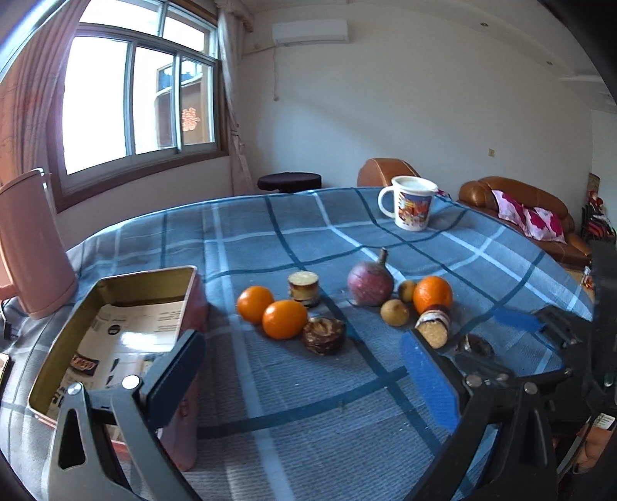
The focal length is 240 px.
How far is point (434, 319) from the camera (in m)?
0.178
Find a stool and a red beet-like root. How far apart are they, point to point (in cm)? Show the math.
Stool: pixel (289, 181), depth ≈ 198.4 cm
Red beet-like root: pixel (370, 284), depth ≈ 22.8 cm
Difference across the image ≈ 76.2 cm
Depth difference = 198.4 - 22.8 = 175.6 cm
Total distance = √(difference across the image² + depth difference²) = √(76.2² + 175.6²) = 191.4 cm
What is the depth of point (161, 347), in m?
0.190
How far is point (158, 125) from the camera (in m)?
1.254
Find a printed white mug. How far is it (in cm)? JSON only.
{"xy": [413, 208], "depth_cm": 41.7}
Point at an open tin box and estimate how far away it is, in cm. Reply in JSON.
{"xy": [116, 335], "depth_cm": 19.4}
